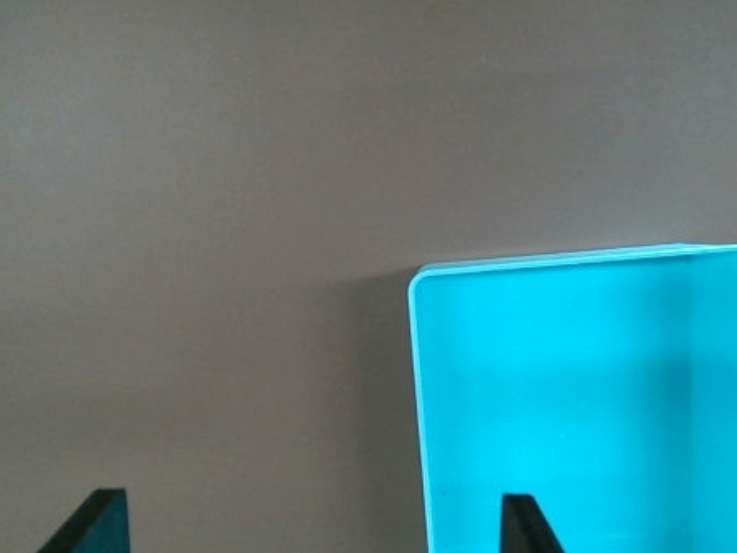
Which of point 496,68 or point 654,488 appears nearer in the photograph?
point 496,68

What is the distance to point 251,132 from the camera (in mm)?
504

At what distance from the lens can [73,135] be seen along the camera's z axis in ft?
1.666

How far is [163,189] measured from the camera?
51.2 centimetres

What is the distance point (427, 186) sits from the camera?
0.506 meters

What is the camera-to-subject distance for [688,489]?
536mm

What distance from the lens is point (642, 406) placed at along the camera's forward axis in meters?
0.526

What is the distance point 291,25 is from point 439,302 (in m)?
0.248

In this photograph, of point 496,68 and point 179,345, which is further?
point 179,345

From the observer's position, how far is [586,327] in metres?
0.518

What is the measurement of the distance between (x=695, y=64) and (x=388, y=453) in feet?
1.295

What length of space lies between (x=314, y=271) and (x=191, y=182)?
12.2cm

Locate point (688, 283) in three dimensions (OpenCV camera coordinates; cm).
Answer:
(25.7, 0.5, 51.1)

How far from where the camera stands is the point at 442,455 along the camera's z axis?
53.9 centimetres

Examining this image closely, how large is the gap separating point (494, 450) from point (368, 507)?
12.0 cm

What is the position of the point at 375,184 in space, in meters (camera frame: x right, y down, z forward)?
(0.005, -0.073, 0.507)

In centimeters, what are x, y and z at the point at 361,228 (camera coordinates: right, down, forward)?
(-0.5, -3.8, 51.3)

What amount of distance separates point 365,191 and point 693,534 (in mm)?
403

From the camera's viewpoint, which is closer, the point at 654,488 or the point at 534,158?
the point at 534,158

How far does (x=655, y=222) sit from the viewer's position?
0.505 m

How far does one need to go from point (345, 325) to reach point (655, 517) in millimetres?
312
